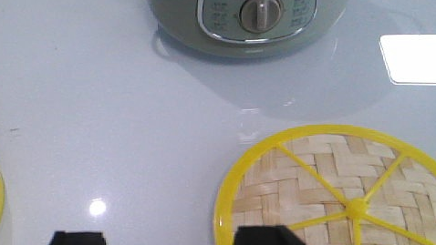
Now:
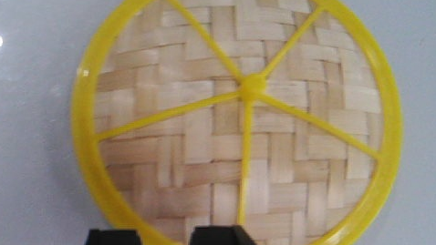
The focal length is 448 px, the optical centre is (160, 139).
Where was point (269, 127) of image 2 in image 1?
[375, 240]
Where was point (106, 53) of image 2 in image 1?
[237, 186]
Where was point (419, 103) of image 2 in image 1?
out of view
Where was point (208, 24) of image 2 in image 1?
[314, 165]
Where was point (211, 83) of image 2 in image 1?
[322, 206]
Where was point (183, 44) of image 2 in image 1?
[296, 179]
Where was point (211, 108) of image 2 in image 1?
[325, 224]
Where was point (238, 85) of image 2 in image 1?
[344, 207]
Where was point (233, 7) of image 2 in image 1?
[331, 154]
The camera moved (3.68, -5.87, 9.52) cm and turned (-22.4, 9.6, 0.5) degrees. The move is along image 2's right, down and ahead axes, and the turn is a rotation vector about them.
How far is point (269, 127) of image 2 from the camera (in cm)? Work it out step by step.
Same point in image 1: (375, 240)
Lens distortion: small
Corrected for the turn = (375, 240) rotated by (22.4, -9.6, -0.5) degrees = (287, 60)
Disparity in y = 60 - 127 = -67 px
Pixels from centre = 60 - 139 = -79 px
Depth = (focal length * move down - pixels from centre * move ahead) / disparity = (448 * (-5.87) - (-79) * 9.52) / (-67) = (-2629.76 - (-752.08)) / (-67) = -1877.68 / (-67) = 28.0 cm
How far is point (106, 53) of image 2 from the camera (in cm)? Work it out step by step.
Same point in image 1: (237, 186)
Lens distortion: small
Corrected for the turn = (237, 186) rotated by (22.4, -9.6, -0.5) degrees = (161, 7)
Disparity in x = 161 - 106 = 55 px
Pixels from centre = 161 - 160 = 1 px
Depth = (focal length * move right - pixels from centre * move ahead) / disparity = (448 * 3.68 - 1 * 9.52) / 55 = (1648.64 - 9.52) / 55 = 1639.12 / 55 = 29.8 cm
